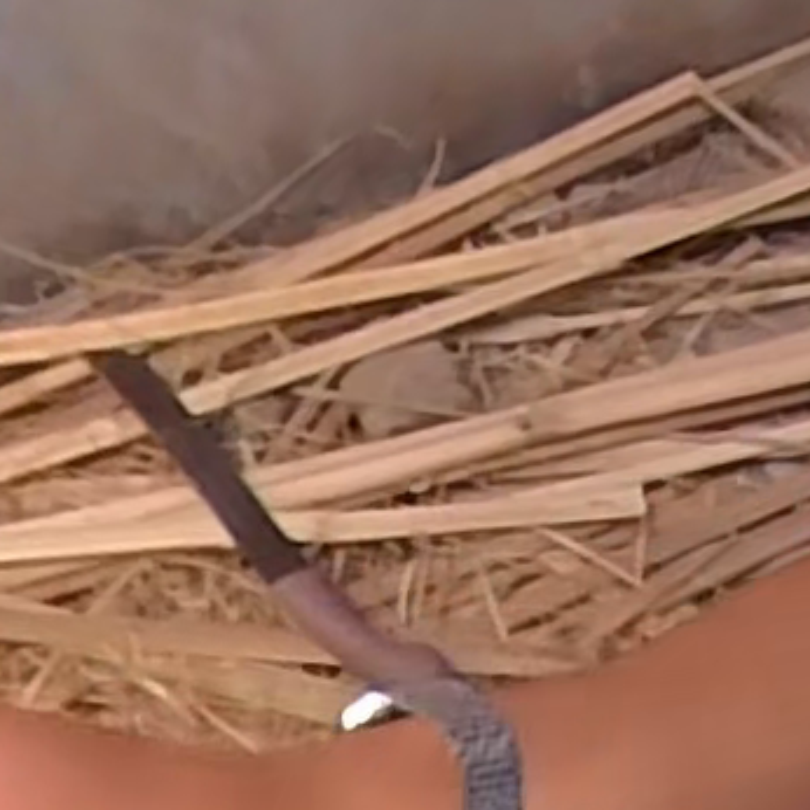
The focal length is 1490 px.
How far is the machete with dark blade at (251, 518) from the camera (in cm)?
102.7
